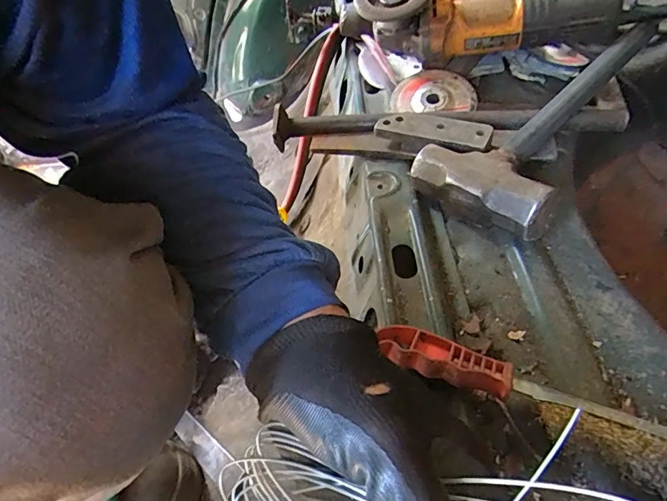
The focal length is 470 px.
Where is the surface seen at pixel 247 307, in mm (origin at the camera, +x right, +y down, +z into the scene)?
(-46, 30, 252)

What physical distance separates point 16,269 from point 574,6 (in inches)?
21.08

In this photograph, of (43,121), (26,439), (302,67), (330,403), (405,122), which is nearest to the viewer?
(26,439)

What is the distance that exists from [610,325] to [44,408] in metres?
0.36

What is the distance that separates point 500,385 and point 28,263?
264 mm

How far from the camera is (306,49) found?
35.51 inches

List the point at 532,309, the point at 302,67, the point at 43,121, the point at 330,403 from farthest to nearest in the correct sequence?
1. the point at 302,67
2. the point at 532,309
3. the point at 43,121
4. the point at 330,403

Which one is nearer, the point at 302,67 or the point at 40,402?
the point at 40,402

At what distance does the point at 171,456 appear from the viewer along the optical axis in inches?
21.10

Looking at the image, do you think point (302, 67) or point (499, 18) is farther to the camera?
point (302, 67)

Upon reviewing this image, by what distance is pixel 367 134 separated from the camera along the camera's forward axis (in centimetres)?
50.0

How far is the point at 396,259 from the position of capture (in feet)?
1.36

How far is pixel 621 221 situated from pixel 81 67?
595 millimetres

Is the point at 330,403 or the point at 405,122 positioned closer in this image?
the point at 330,403

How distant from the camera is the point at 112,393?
180 millimetres

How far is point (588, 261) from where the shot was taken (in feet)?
1.27

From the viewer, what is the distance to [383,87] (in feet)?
1.97

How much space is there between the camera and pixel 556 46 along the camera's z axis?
575 millimetres

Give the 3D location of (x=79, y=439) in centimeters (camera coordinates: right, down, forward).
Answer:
(-9.3, 6.9, 17.4)

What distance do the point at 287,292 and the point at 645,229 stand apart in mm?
523

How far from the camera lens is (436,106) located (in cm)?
53.5

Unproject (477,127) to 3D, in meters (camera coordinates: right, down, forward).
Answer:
(0.143, -0.122, 0.462)

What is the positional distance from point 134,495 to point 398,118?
476 mm
